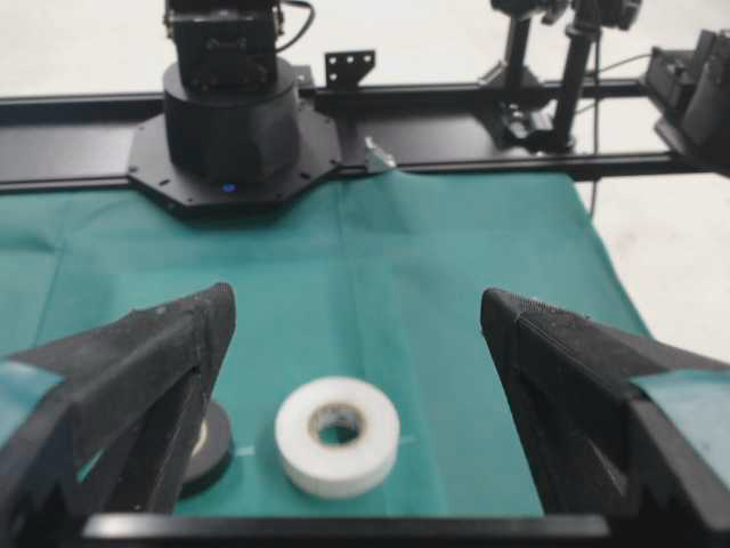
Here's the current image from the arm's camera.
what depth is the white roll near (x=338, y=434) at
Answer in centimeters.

47

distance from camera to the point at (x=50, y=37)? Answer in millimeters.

2782

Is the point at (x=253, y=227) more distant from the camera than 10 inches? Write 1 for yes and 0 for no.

1

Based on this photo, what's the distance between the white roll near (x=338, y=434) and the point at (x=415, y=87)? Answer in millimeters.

502

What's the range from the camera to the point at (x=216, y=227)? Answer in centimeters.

65

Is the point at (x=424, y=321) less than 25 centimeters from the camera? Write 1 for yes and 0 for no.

0

